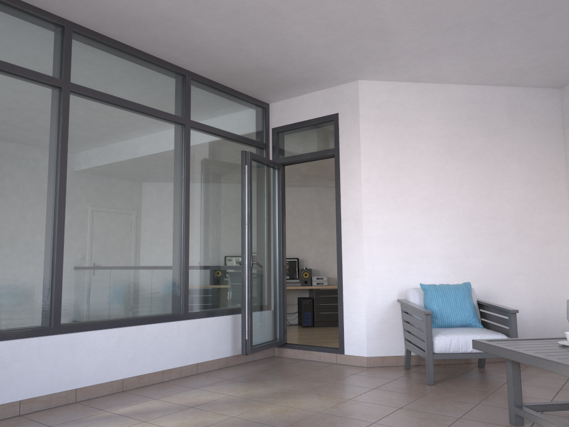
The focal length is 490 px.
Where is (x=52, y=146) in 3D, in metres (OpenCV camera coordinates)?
(-1.73, -0.50, 3.68)

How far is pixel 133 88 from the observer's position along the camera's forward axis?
14.1 feet

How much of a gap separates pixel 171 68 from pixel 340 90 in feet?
5.79

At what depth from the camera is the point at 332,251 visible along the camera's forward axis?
9.82m

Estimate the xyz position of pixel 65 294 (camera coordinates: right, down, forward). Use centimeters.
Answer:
(-163, 61, 367)

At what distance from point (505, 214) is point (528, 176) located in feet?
1.65

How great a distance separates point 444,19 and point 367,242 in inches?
84.3

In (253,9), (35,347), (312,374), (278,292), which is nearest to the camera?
(35,347)

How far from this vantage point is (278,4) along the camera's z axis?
3.65 metres

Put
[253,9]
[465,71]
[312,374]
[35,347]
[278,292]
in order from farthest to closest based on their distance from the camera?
1. [278,292]
2. [465,71]
3. [312,374]
4. [253,9]
5. [35,347]

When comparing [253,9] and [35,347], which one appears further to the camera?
[253,9]

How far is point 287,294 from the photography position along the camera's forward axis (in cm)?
960

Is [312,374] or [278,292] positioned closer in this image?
[312,374]

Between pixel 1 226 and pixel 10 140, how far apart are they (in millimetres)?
602

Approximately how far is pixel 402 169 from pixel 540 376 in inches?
89.3

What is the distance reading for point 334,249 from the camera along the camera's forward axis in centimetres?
983

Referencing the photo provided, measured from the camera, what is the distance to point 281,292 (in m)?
5.42

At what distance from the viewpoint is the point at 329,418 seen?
10.3 ft

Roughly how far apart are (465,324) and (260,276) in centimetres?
203

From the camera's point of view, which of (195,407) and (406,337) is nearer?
(195,407)

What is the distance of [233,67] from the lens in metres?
4.77

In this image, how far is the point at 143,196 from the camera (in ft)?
14.1

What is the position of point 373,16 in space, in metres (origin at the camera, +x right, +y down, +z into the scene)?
(0.69, -1.53, 3.85)
